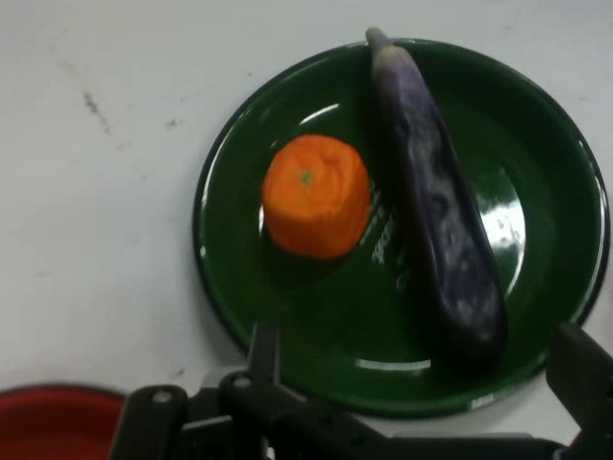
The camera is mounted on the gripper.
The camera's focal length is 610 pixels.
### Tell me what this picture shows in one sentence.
A robot gripper is above a pale surface with a green dish holding an orange fruit and a long purple eggplant, and part of a red object shows in the lower left corner.

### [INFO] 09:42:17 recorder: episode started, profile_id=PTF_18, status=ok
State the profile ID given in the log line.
PTF_18

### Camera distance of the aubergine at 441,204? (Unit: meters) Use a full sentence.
From where the picture was taken, the aubergine at 441,204 is about 0.327 meters away.

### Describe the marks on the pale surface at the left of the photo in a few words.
dark smudges and scuffs

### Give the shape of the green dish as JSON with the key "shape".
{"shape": "round"}

